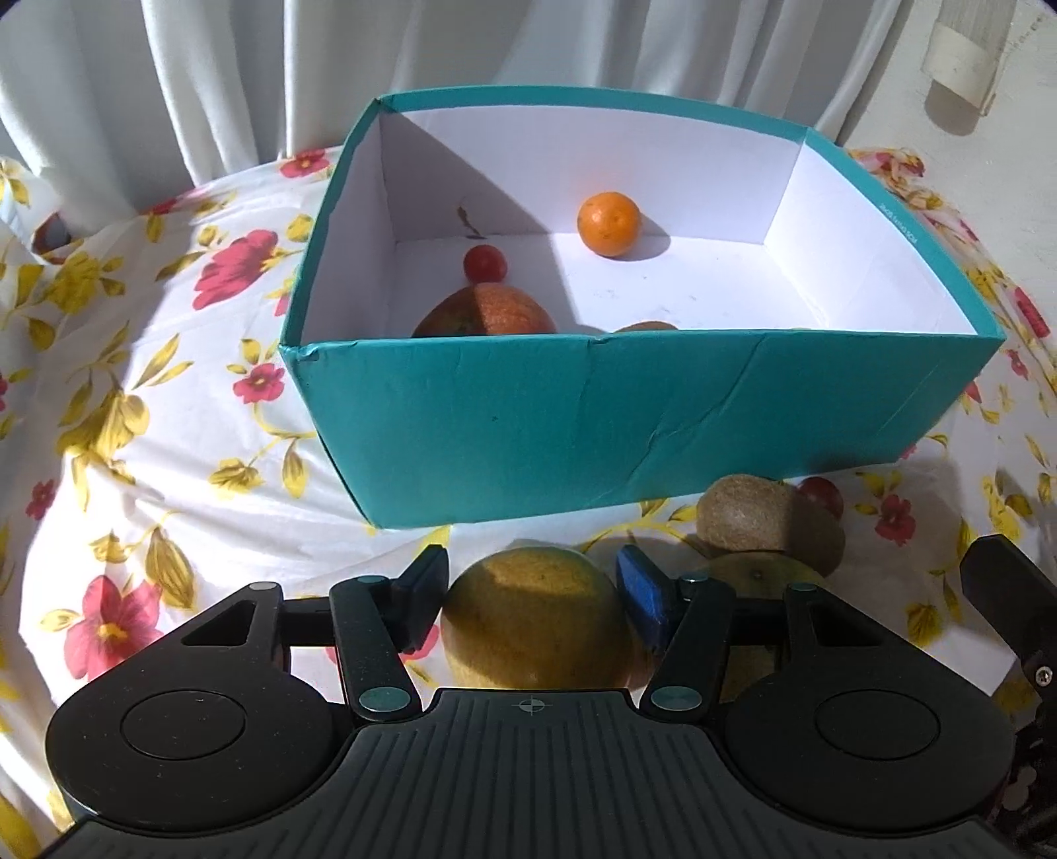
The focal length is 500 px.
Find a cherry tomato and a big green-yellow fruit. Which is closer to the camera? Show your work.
Cherry tomato: pixel (482, 263), depth ≈ 27.4 cm
Big green-yellow fruit: pixel (552, 645), depth ≈ 10.2 cm
Compare the depths: 10.2 < 27.4
Closer: big green-yellow fruit
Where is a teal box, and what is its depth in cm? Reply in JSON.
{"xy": [827, 335], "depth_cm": 12.6}
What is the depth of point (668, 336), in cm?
12.0
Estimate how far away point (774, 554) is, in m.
0.156
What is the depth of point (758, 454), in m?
0.187
